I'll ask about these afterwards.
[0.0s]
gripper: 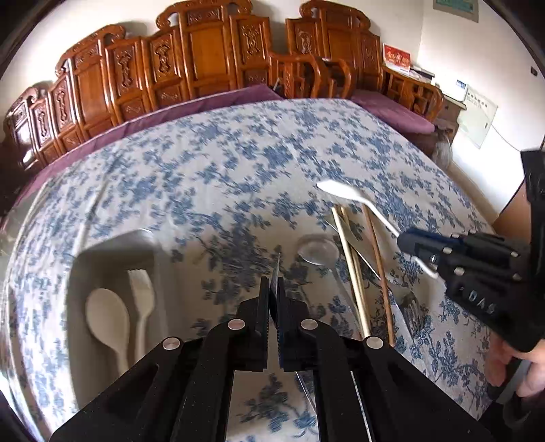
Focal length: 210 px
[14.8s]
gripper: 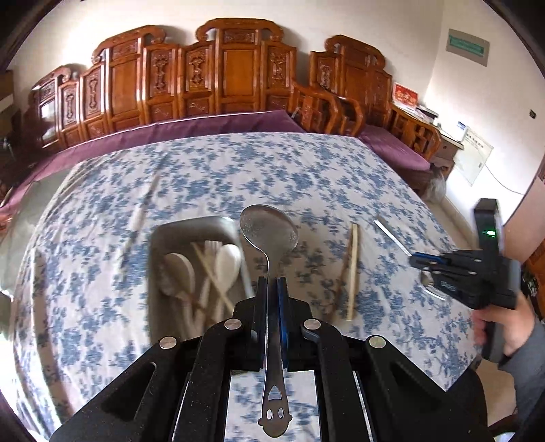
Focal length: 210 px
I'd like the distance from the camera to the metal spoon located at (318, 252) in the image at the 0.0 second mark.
About 22.1 centimeters.
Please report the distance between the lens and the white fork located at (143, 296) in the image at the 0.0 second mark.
About 17.4 centimeters.
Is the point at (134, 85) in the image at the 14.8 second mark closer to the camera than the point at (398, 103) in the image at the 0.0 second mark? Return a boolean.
True
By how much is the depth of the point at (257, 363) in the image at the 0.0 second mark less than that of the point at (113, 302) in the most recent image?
16.1 centimeters.
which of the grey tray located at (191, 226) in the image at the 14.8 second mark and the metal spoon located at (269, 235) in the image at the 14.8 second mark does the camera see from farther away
The grey tray.
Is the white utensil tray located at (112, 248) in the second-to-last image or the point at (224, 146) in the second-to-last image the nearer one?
The white utensil tray located at (112, 248) in the second-to-last image.
